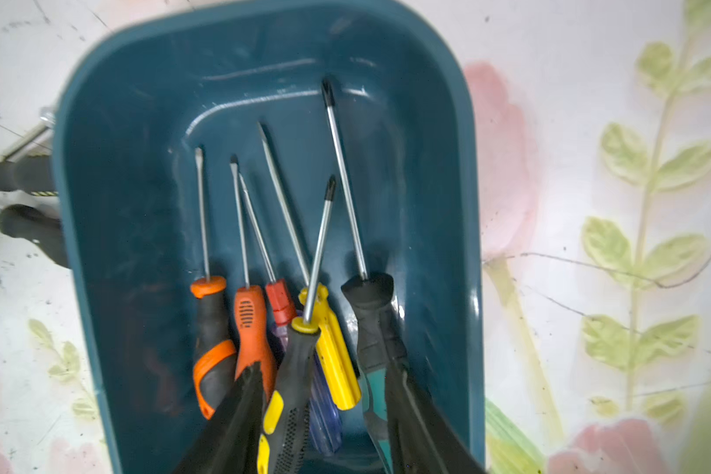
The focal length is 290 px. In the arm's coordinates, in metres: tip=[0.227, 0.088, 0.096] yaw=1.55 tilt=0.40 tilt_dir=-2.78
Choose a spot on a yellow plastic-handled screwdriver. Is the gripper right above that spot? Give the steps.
Yellow plastic-handled screwdriver: at (332, 351)
Spot straight below the gripper: (344, 289)
Error right in the picture ≈ -0.006 m
Error up in the picture ≈ -0.030 m
Picture right, in the arm's axes = (cos(yaw), sin(yaw)) = (cos(1.55), sin(1.55)) = (0.021, 1.000)
Picture up, in the arm's axes = (-sin(yaw), cos(yaw)) = (-1.000, 0.021)
Move = error right × picture right + error up × picture up = -0.006 × (0.021, 1.000) + (-0.030) × (-1.000, 0.021) = (0.030, -0.007) m
Target = tip + move = (0.227, 0.088) + (0.030, -0.007) = (0.257, 0.081) m
Length of the move = √(0.030² + (-0.007)²) = 0.031 m
Lined up (within 0.02 m)? 0.031 ≥ 0.02, so no
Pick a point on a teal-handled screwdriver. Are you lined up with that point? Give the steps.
Teal-handled screwdriver: at (367, 290)
Spot straight below the gripper: (344, 289)
Error right in the picture ≈ 0.014 m
Error up in the picture ≈ 0.008 m
Picture right, in the arm's axes = (cos(yaw), sin(yaw)) = (cos(1.55), sin(1.55)) = (0.021, 1.000)
Picture up, in the arm's axes = (-sin(yaw), cos(yaw)) = (-1.000, 0.021)
Move = error right × picture right + error up × picture up = 0.014 × (0.021, 1.000) + 0.008 × (-1.000, 0.021) = (-0.008, 0.014) m
Target = tip + move = (0.227, 0.088) + (-0.008, 0.014) = (0.219, 0.102) m
Length of the move = √((-0.008)² + 0.014²) = 0.016 m
Lined up (within 0.02 m)? 0.016 < 0.02, so yes
